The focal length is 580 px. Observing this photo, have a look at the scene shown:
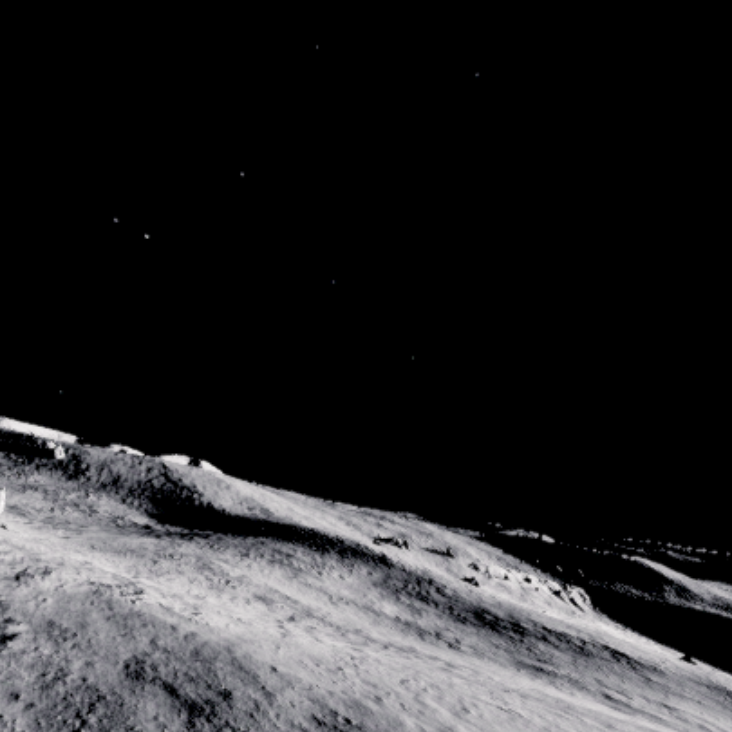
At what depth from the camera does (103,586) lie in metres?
16.3

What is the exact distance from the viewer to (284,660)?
14335mm

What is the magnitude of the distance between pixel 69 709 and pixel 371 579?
213 feet

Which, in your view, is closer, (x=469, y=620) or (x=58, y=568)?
(x=58, y=568)

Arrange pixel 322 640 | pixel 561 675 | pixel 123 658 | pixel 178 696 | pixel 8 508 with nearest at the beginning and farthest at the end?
pixel 178 696 → pixel 123 658 → pixel 322 640 → pixel 561 675 → pixel 8 508

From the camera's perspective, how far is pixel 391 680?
53.1 feet

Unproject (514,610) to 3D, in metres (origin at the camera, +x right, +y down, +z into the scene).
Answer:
(18.26, 31.33, 71.38)

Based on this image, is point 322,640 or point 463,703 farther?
point 322,640

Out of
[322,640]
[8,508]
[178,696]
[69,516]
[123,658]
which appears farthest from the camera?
[69,516]

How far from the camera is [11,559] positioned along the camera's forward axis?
51.4 ft

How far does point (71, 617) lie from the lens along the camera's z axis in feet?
41.5

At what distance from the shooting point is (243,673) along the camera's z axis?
40.4ft

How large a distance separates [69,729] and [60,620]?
477cm

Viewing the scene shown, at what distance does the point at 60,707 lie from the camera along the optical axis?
341 inches

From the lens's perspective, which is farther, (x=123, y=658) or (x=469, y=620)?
(x=469, y=620)

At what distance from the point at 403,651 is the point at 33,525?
31692 millimetres

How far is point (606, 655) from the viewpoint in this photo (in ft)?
187

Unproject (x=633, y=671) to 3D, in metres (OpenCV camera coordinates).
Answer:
(24.35, 28.69, 52.93)

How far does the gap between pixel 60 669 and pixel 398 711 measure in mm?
7643

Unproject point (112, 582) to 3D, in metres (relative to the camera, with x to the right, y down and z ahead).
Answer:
(-8.53, 7.43, 17.80)

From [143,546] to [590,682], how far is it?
125 feet

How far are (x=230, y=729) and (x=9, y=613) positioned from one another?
6083 millimetres

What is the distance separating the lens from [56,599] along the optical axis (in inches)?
535
